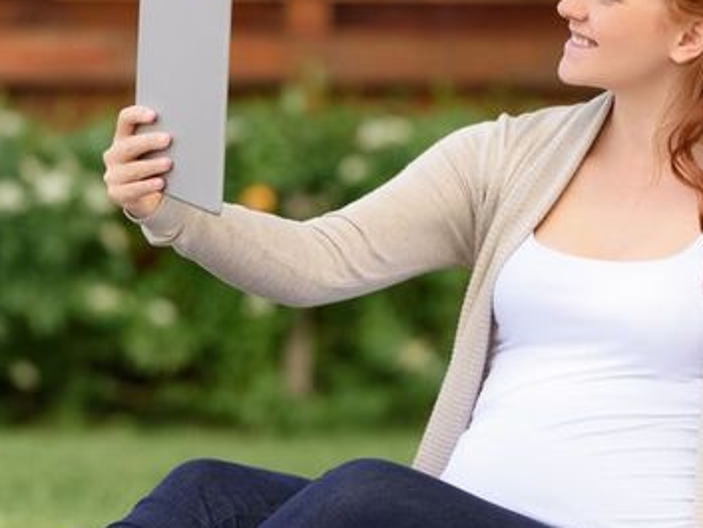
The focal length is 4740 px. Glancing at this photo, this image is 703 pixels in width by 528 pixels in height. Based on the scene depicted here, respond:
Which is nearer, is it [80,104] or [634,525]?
[634,525]

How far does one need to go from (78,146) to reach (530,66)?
1.39m

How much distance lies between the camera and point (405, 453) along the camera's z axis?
1179 cm

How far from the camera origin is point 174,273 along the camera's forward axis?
12.8 m

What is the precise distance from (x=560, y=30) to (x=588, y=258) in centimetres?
763

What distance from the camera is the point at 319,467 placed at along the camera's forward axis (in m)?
11.1

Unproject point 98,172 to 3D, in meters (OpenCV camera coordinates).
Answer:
(-0.68, -0.25, 12.80)

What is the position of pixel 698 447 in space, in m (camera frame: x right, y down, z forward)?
(0.43, 0.23, 5.94)

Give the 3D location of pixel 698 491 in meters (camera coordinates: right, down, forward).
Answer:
(0.43, 0.28, 5.89)

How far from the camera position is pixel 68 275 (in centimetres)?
1275

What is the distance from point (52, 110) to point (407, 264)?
24.3 feet

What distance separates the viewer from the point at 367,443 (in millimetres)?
12287

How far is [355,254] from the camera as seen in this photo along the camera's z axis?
6277 mm

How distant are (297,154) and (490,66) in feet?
3.08

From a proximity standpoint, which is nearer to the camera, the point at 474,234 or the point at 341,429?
the point at 474,234

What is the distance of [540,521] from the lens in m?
5.94

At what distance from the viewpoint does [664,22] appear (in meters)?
6.10

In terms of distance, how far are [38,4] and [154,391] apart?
141cm

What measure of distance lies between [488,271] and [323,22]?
7.35 meters

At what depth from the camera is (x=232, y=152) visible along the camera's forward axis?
12.8 m
